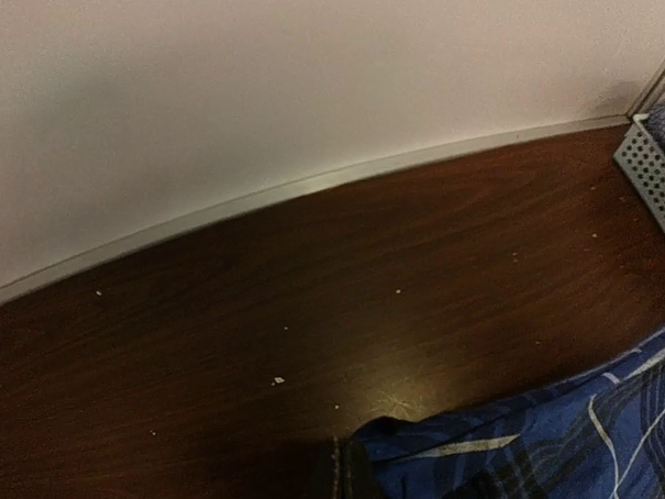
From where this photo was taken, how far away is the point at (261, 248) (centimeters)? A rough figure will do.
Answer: 37 centimeters
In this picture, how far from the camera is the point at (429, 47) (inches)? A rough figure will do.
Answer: 12 inches
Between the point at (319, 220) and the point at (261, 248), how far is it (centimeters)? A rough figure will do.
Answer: 7 centimeters
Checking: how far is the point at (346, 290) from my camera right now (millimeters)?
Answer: 348 millimeters
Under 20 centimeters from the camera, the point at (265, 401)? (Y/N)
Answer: N
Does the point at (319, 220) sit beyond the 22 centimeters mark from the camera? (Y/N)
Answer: Y
